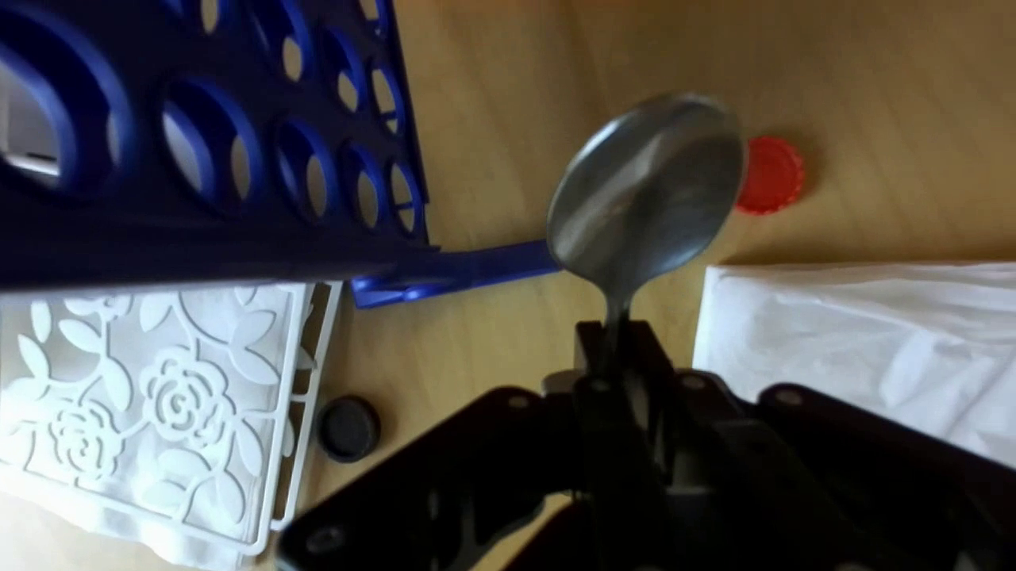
Q: Based on this photo, what's the distance between the upright blue rack @ (262, 230) and the red disc @ (771, 174), in m? Format: JSON
A: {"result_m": 0.204}
Q: Tell which is farther away: the red disc or the upright blue rack. Format: JSON
A: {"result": "red disc"}
Q: How much jaw opening does the black cap require, in m? Format: JSON
A: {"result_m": 0.032}
Q: When you look at this photo, can you tell me which of the two, the white rose-patterned holder or the metal spoon, is positioned farther away from the camera that took it? Format: JSON
A: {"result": "white rose-patterned holder"}
Q: which of the white napkin and the black cap does the camera see from farther away
Format: JSON
A: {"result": "black cap"}
